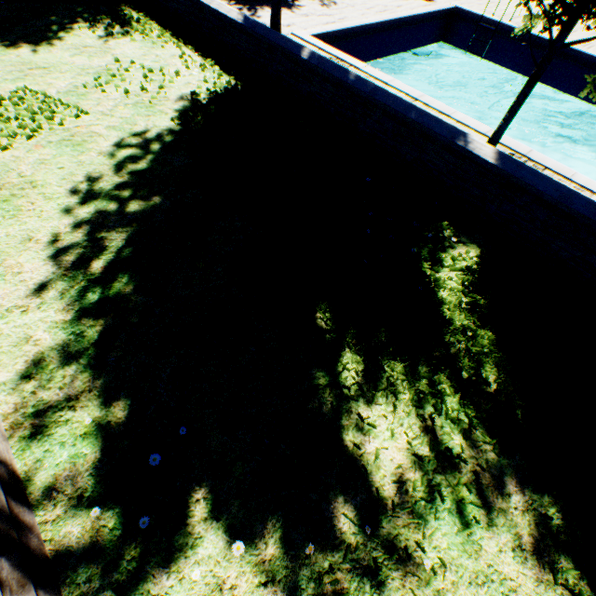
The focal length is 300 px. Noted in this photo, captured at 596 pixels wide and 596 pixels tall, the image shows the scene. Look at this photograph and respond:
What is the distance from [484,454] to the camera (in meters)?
2.64

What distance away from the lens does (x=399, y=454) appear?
2.58 m

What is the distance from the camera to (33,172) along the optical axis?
13.6 ft

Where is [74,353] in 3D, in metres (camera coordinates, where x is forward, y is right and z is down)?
(2.81, -2.11, 0.52)

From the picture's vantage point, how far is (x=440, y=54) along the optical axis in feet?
40.2

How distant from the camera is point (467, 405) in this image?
283 cm

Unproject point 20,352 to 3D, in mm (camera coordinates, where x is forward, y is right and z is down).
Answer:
(2773, -2587, 507)

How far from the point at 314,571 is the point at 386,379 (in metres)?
1.59

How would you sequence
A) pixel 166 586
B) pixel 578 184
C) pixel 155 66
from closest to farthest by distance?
pixel 166 586
pixel 578 184
pixel 155 66

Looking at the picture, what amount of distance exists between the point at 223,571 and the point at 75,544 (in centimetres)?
105

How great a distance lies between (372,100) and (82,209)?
4481 mm

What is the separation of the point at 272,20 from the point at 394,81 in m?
3.03

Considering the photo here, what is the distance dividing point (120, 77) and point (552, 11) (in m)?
7.03

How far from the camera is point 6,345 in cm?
280

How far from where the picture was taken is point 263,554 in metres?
2.14

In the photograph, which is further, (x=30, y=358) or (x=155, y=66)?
(x=155, y=66)

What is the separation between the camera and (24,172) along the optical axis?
13.5ft

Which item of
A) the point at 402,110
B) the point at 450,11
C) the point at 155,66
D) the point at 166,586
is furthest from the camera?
the point at 450,11

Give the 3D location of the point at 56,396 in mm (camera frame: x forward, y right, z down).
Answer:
(2596, -2105, 856)

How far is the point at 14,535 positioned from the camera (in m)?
1.88

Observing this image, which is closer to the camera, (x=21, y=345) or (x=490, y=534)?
(x=490, y=534)

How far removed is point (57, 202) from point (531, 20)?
6.61m
